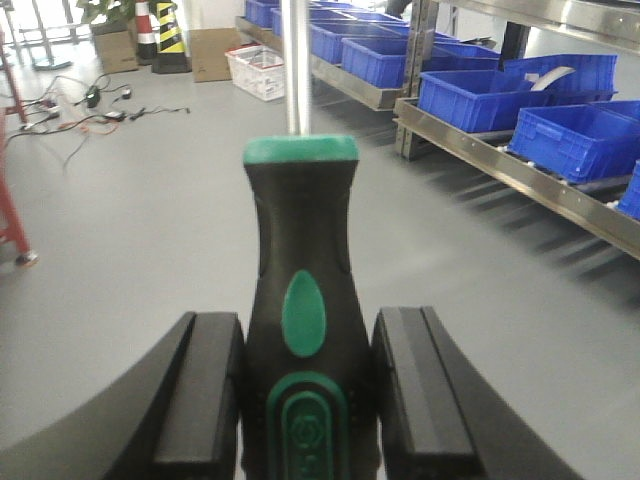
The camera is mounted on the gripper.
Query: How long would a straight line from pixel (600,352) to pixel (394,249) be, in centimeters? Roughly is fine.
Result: 75 cm.
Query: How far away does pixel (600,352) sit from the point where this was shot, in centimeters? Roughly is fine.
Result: 151 cm.
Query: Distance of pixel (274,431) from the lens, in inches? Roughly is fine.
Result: 4 in.
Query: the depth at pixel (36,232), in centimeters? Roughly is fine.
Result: 202 cm.
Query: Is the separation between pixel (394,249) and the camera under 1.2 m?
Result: Nope.
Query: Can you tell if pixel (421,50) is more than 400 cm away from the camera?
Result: Nope.
